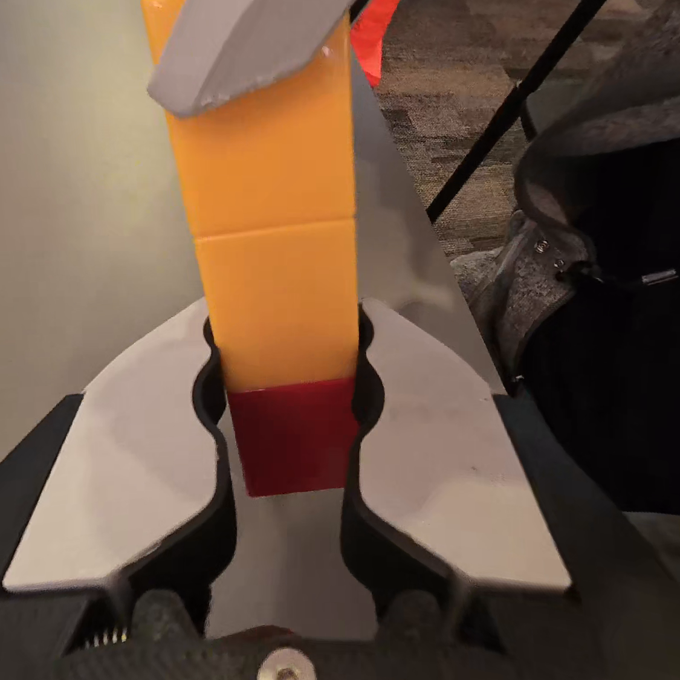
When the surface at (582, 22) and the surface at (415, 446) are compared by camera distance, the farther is the surface at (582, 22).
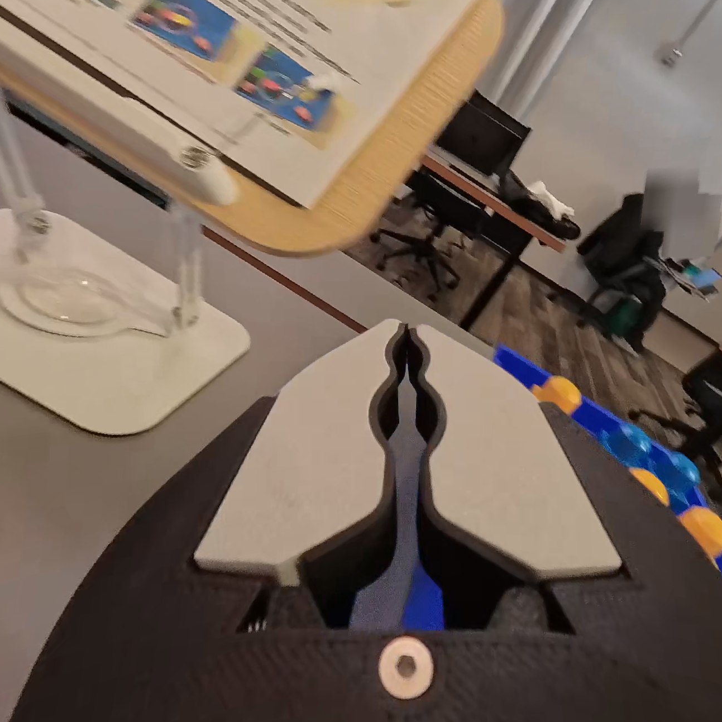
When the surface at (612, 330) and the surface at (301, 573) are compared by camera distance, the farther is the surface at (612, 330).
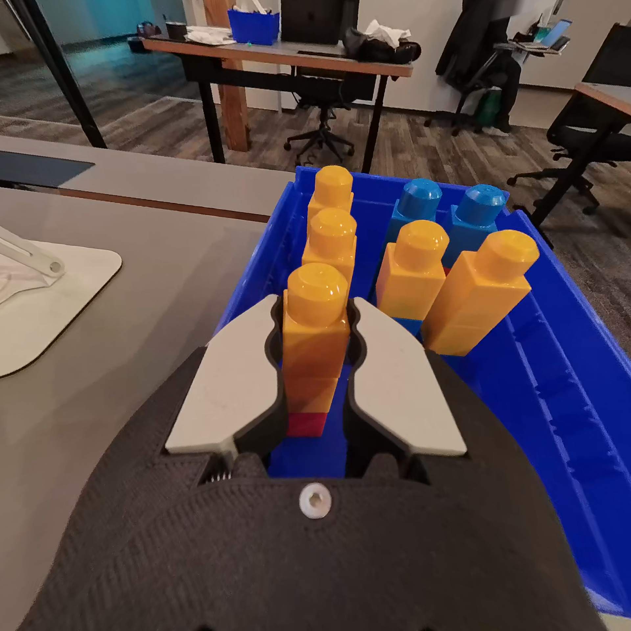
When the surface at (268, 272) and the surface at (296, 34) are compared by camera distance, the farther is the surface at (296, 34).
